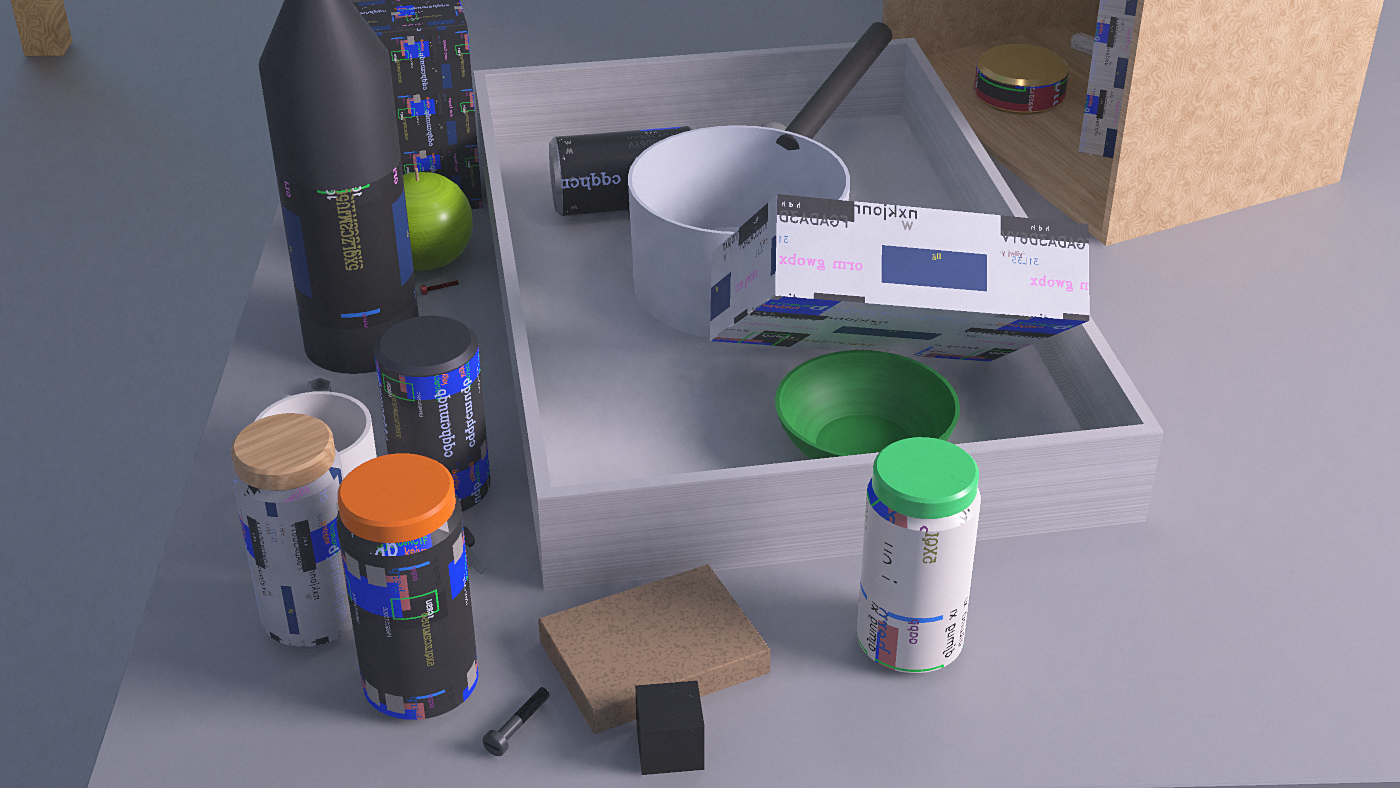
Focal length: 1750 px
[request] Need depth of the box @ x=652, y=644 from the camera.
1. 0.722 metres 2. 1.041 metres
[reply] 2
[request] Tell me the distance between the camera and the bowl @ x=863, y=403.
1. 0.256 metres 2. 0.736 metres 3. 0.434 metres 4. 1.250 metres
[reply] 4
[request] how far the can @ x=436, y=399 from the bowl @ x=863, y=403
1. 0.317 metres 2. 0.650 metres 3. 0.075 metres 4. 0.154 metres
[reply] 1
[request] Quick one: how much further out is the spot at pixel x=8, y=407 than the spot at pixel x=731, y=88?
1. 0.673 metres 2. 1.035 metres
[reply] 2
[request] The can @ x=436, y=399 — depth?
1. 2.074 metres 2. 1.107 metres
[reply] 2
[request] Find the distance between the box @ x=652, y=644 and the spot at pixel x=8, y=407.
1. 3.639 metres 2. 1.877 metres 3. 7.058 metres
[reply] 2
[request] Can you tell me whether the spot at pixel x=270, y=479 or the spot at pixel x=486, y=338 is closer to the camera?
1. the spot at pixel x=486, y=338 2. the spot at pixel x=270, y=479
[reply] 2
